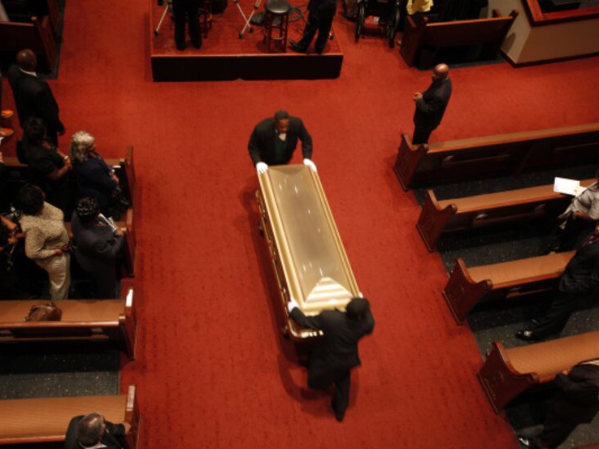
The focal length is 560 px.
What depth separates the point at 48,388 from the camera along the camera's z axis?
388 centimetres

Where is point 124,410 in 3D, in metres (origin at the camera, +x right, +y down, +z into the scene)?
(-1.11, 1.18, 3.53)

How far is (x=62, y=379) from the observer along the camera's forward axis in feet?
12.9

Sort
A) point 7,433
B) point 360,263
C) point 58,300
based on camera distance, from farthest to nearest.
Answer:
point 360,263
point 58,300
point 7,433

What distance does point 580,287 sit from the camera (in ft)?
13.3

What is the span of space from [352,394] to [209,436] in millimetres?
1078

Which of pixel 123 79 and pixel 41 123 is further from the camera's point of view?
pixel 123 79

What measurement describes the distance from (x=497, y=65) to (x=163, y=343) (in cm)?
526

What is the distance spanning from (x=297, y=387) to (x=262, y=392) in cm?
26

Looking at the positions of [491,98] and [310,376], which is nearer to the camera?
[310,376]

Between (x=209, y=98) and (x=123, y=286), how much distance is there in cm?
242

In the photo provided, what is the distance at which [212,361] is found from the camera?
4.15 m

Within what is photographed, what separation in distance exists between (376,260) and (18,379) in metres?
2.94

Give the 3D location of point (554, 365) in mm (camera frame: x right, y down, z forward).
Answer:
(1834, 1017, 3990)

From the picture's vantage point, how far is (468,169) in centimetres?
547

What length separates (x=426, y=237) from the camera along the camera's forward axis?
5.02m

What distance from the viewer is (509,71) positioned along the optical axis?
6.84 metres

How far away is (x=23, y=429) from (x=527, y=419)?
11.4ft

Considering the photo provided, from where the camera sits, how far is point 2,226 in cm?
369

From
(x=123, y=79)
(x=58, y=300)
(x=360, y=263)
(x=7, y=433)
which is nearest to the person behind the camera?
(x=7, y=433)

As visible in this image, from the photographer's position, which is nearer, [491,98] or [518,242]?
[518,242]

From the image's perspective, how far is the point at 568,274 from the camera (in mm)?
4152

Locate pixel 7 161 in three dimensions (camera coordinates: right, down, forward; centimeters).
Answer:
(-230, -49, 439)
